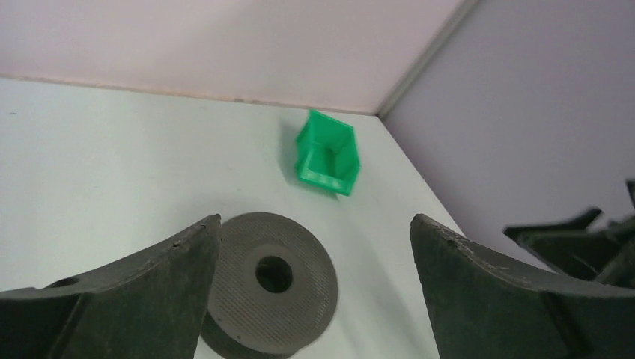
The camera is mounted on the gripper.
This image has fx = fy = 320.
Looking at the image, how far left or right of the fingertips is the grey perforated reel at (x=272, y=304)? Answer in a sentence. The off-center distance of the grey perforated reel at (x=272, y=304) from the gripper centerline is 5.8 centimetres left.
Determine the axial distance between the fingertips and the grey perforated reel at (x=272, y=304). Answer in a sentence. Along where the gripper points, the separation between its tips and the grey perforated reel at (x=272, y=304) is 5.9 centimetres.
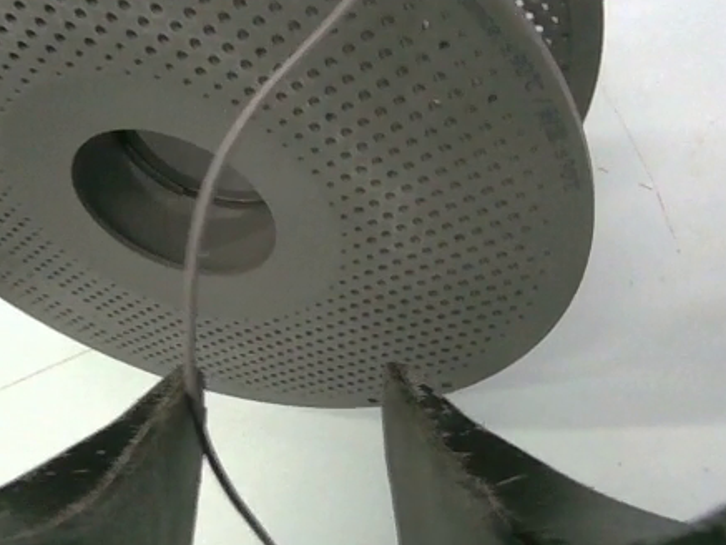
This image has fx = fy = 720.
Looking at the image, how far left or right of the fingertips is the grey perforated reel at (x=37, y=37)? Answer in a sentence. The off-center distance of the grey perforated reel at (x=37, y=37) from the gripper centerline is 5.2 centimetres left.
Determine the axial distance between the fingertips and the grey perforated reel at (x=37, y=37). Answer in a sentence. Along where the gripper points, the separation between its tips and the grey perforated reel at (x=37, y=37) is 5.2 centimetres.
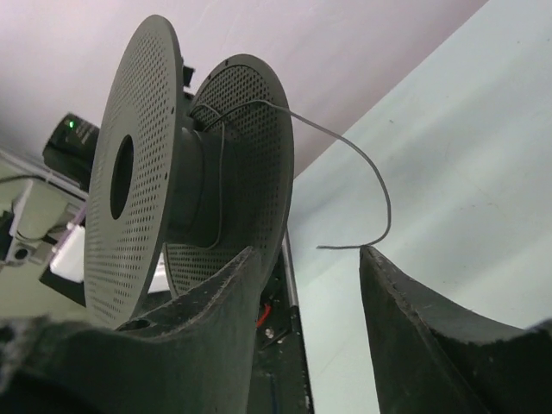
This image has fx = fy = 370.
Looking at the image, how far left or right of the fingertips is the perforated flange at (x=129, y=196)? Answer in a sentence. The off-center distance of the perforated flange at (x=129, y=196) from the gripper centerline is 10.4 centimetres left.
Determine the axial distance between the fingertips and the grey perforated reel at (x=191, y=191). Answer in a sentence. Along where the gripper points, the separation between its tips and the grey perforated reel at (x=191, y=191) is 7.0 centimetres.
